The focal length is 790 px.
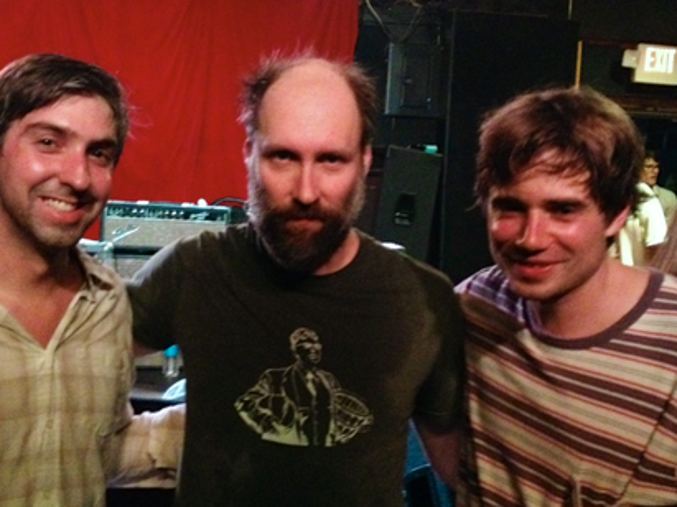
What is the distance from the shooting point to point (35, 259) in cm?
133

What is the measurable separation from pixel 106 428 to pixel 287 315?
0.38 metres

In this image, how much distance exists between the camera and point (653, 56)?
615 centimetres

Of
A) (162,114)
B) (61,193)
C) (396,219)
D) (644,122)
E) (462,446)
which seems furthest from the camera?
(644,122)

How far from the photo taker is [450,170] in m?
4.80

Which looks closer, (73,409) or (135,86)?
(73,409)

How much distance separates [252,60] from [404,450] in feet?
14.7

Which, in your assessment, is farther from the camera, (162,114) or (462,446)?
(162,114)

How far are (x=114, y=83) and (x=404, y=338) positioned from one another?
2.31 ft

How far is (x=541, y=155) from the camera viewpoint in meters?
1.32

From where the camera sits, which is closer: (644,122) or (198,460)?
(198,460)

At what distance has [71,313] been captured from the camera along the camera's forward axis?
4.44 ft

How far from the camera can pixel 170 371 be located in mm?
2633

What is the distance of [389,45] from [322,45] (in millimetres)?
580

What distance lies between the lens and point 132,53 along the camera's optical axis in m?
5.33

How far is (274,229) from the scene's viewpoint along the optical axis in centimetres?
141

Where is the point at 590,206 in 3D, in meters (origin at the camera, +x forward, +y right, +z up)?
(1.31, 0.42, 0.08)

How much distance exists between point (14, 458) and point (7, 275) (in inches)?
11.9

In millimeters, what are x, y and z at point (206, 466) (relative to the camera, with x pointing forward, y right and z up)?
(1423, -239, -386)

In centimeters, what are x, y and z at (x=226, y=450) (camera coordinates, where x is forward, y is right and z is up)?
(142, -20, -36)

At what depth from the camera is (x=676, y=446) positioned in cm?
128

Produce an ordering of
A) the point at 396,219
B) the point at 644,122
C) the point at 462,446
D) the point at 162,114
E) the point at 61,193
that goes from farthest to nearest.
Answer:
the point at 644,122, the point at 162,114, the point at 396,219, the point at 462,446, the point at 61,193

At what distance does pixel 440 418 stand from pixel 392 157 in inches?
125
